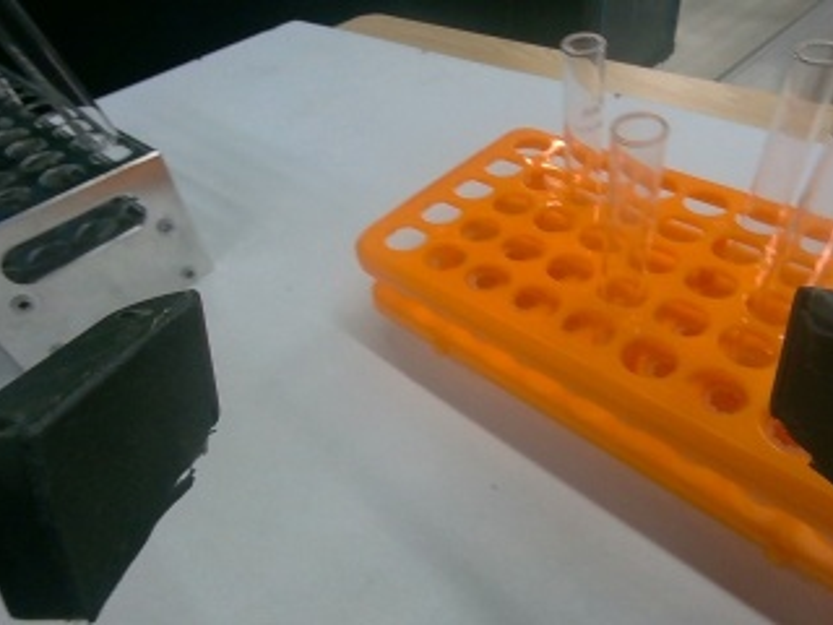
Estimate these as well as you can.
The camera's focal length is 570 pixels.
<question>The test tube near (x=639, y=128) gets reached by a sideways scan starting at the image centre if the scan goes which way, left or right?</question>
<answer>right</answer>
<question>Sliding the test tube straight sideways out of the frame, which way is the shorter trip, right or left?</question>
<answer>right</answer>
